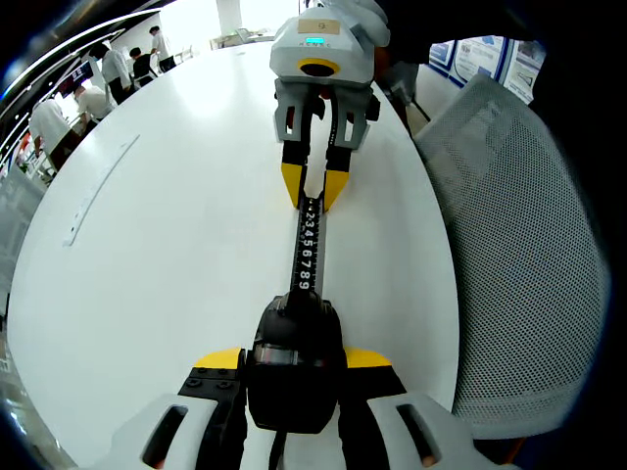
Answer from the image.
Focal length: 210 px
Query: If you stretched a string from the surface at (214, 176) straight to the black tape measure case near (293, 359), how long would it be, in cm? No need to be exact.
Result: My estimate is 24 cm.
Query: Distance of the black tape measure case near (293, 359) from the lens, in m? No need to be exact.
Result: Around 0.08 m.
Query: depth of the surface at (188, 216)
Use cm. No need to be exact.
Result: The surface at (188, 216) sits about 21 cm away.
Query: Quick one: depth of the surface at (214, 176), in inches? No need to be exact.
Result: Estimated at 9 in.
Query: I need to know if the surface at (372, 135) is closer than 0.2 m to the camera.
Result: No
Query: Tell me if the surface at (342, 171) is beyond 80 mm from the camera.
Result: Yes
